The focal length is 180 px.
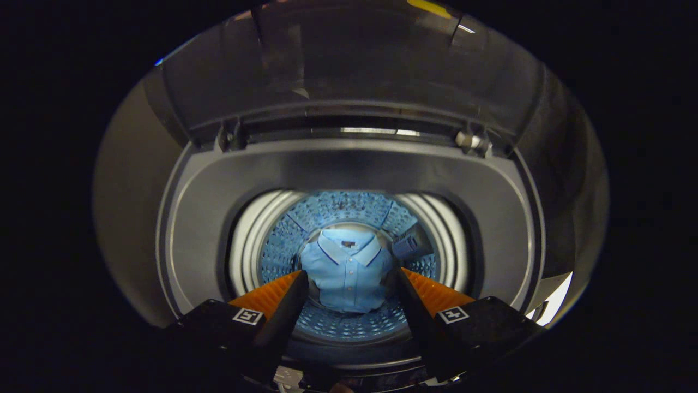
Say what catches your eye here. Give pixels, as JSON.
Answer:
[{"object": "perforated drum", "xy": [338, 210]}, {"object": "folded light blue collared shirt", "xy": [347, 270]}, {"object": "translucent lid", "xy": [354, 71]}, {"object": "top-loading washing machine", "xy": [349, 164]}]

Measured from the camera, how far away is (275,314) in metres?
0.074
